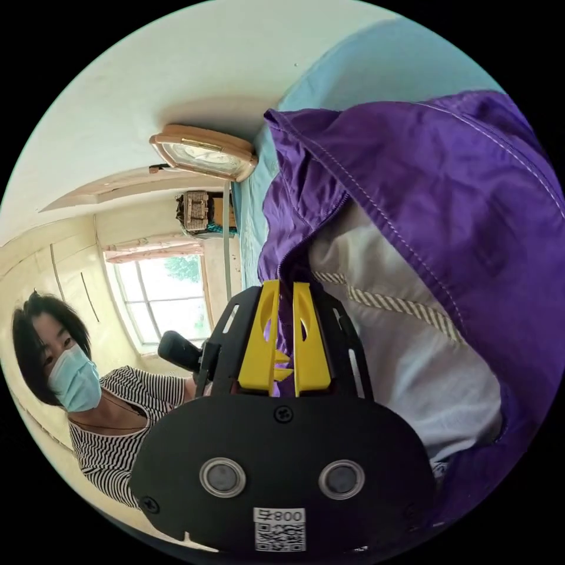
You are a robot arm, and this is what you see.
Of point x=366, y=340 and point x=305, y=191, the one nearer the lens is point x=366, y=340.
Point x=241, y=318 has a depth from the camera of 3.4 inches.
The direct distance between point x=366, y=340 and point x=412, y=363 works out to 1.5 inches.
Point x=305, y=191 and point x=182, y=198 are 73.6 inches apart.
